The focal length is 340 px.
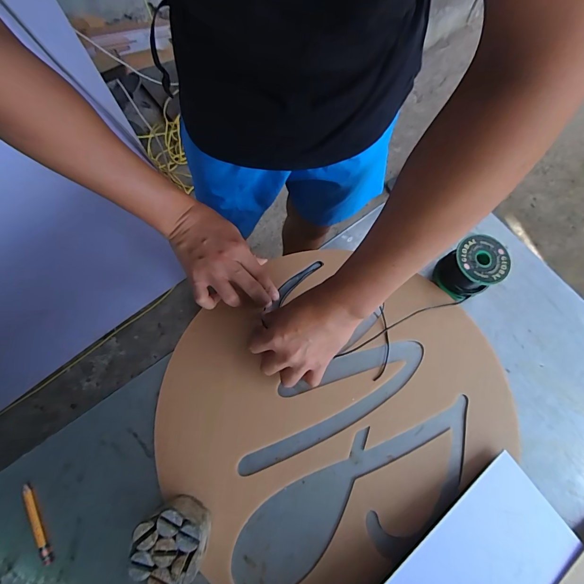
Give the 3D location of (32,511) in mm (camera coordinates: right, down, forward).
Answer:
(-293, 248, 387)

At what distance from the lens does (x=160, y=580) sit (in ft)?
1.097

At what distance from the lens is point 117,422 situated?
0.422 meters

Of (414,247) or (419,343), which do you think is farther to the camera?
(419,343)

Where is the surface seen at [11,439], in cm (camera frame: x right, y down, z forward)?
(-87.0, 45.6, 106.2)

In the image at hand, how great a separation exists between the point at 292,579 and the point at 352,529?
84 millimetres

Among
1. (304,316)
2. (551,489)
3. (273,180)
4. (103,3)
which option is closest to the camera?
(304,316)

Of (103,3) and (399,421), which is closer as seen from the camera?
(399,421)

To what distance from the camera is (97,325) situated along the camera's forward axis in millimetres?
1189

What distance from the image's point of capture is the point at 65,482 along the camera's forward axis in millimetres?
401

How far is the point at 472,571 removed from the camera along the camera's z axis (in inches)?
14.37

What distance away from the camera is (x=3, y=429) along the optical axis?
3.514 ft

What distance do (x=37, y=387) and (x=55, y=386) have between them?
59 mm

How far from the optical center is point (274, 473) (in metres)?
0.412

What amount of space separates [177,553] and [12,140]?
432 millimetres

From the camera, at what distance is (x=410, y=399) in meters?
0.447

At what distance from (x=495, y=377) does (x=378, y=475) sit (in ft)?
0.661

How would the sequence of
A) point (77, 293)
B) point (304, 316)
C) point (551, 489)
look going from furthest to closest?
point (77, 293) > point (551, 489) > point (304, 316)

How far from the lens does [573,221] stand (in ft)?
4.702

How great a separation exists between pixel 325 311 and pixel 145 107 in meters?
1.542

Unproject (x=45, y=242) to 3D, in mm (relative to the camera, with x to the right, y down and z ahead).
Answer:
(-731, -148, 1015)

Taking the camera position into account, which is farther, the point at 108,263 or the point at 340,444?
the point at 108,263

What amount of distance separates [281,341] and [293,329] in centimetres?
1.9
